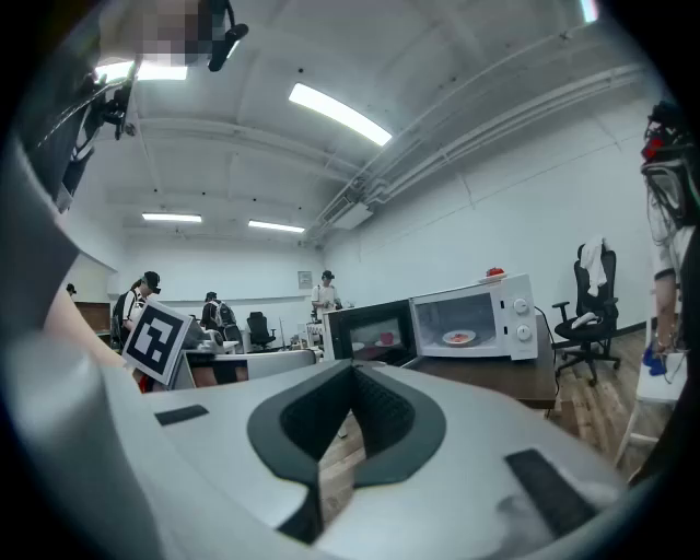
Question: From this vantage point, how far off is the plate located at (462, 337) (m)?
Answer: About 0.53 metres.

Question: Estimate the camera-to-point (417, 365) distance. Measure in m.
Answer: Around 0.54 metres.

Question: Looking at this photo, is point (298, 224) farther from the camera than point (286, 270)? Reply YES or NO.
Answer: NO.

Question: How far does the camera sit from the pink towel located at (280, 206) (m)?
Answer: I'd need a view that shows the pink towel, and this one doesn't.

